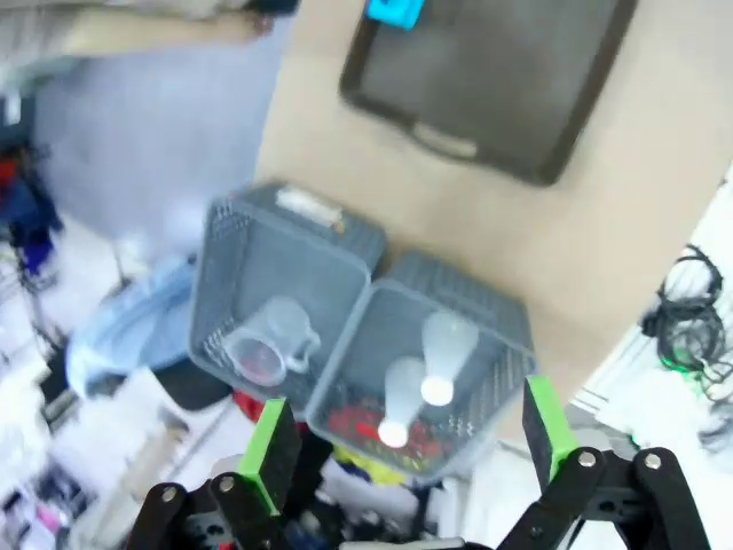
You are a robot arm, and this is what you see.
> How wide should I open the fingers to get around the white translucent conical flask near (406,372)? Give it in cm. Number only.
5.4
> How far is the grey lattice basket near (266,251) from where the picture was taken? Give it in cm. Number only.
64.0
